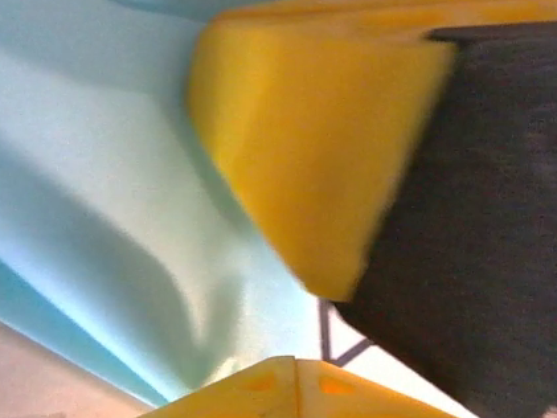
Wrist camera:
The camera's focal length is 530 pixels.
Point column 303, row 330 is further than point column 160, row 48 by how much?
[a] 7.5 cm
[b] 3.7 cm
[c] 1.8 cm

b

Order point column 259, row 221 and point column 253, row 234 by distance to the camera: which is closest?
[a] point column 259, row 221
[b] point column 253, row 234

a

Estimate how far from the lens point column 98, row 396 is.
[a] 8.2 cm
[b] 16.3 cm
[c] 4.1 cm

a

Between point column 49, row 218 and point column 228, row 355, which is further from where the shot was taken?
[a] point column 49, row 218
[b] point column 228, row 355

b

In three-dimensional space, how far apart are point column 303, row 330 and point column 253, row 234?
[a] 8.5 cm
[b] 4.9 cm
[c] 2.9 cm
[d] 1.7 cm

c

